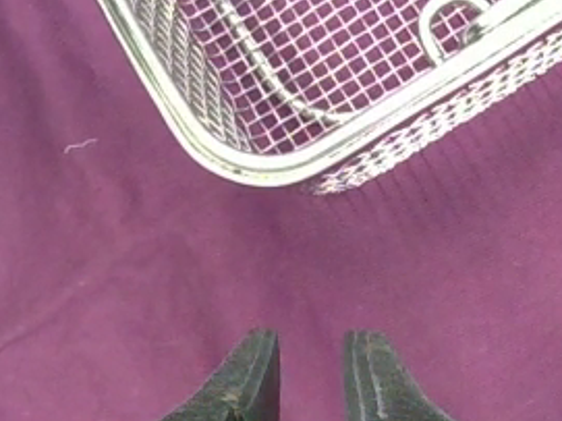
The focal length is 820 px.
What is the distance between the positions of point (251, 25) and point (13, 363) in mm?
130

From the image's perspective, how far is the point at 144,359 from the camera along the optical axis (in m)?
0.252

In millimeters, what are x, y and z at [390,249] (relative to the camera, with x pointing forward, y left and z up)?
(238, -32, -12)

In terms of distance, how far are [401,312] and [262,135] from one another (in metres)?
0.067

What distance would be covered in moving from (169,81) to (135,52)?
0.40 inches

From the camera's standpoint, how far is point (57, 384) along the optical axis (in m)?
0.259

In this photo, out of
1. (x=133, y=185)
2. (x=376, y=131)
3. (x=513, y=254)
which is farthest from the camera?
(x=133, y=185)

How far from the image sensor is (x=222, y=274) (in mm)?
248

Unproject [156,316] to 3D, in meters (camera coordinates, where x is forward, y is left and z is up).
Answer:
(0.252, 0.038, -0.033)

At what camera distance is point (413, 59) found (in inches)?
9.45

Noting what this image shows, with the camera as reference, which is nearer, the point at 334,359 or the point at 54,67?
the point at 334,359

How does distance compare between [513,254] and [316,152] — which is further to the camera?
[513,254]

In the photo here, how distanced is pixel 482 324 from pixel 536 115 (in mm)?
62

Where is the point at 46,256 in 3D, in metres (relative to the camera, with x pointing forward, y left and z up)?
(0.265, 0.074, -0.015)

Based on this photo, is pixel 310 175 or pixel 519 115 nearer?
pixel 310 175

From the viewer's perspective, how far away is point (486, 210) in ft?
0.762

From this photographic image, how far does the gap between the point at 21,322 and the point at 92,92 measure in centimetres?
7.6

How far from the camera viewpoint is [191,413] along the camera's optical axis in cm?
10.3

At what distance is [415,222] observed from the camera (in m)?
0.237

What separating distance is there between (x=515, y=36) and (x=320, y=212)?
9.2cm

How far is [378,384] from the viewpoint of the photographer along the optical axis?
11.1 centimetres

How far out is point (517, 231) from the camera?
0.229 meters

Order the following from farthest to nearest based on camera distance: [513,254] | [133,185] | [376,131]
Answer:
[133,185]
[513,254]
[376,131]
